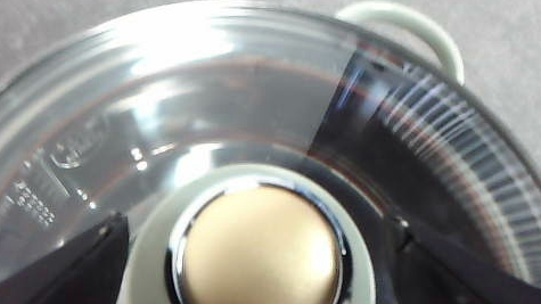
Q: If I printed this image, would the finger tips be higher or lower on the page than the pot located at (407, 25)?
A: Lower.
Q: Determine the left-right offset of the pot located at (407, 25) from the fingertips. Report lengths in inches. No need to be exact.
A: 3 in to the right.
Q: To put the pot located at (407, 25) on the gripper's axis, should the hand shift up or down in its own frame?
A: Up.
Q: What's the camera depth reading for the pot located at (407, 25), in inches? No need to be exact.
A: 10 in.
